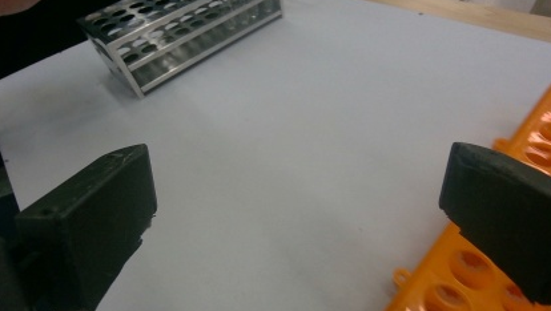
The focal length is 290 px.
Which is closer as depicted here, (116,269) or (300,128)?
(116,269)

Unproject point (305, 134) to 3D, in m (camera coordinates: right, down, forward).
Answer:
(0.028, -0.019, 0.273)

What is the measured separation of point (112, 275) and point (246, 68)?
321mm

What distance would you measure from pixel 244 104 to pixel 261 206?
13.1 cm

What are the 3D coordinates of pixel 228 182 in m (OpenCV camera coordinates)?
(-0.041, 0.023, 0.250)

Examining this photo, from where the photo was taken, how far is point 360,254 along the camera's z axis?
19.5cm

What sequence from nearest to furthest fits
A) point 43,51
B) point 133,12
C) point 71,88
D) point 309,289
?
point 309,289
point 133,12
point 71,88
point 43,51

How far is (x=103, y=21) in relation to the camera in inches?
13.52

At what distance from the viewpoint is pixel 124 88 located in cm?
36.9

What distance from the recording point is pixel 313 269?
193mm

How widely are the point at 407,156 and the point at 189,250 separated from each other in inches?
7.46

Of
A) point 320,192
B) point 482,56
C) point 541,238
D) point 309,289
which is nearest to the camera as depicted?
point 541,238

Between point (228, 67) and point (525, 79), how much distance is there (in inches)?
12.48

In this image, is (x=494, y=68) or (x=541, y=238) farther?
(x=494, y=68)

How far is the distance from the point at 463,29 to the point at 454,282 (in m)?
0.33

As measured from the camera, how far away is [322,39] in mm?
379

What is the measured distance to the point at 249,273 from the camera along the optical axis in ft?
0.65

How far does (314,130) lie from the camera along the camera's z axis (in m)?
0.27

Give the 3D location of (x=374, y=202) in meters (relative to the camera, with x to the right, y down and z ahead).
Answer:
(0.075, 0.036, 0.217)

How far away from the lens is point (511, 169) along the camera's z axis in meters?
0.07

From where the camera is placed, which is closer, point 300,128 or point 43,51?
point 300,128

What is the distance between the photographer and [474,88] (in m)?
0.28

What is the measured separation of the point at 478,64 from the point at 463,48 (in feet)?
0.11
